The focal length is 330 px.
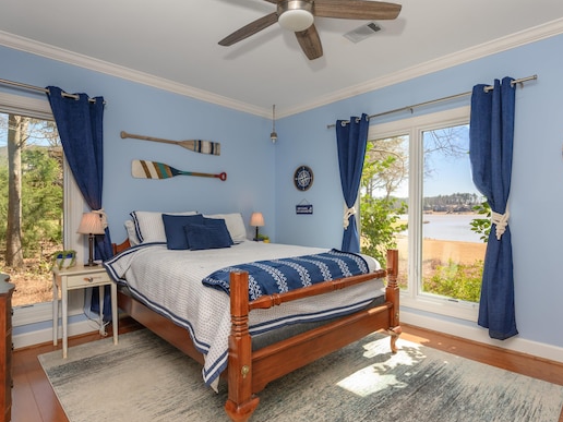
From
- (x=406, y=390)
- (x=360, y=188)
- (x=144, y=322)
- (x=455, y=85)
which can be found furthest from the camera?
(x=360, y=188)

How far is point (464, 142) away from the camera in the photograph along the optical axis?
3254mm

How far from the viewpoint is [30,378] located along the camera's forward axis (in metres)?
2.32

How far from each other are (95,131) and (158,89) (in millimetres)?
960

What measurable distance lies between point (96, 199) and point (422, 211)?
11.0ft

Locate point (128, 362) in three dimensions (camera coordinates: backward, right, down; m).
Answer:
(-2.57, -1.22, 1.20)

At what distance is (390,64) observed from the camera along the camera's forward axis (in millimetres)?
3400

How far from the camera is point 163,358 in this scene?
264 cm

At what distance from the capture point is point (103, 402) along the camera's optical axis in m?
2.02

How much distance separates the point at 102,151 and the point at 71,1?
130 centimetres

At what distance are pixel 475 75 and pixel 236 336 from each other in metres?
3.15

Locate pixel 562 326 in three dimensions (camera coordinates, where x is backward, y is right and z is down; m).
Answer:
(-2.61, 2.24, 0.92)

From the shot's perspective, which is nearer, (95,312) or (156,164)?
(95,312)

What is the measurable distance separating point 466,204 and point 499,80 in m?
1.15

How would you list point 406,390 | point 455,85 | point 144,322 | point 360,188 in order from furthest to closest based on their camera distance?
point 360,188, point 455,85, point 144,322, point 406,390

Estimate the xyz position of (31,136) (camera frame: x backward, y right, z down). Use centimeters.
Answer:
(-306, -235, -70)

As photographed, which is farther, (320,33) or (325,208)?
(325,208)

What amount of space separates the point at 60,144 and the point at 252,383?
9.63 feet

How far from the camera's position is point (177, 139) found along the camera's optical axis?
399 cm

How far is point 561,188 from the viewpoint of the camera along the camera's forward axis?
8.63ft

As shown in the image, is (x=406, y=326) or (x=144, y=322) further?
(x=406, y=326)

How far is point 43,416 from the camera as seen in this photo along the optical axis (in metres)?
1.90

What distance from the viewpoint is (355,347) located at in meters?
2.86
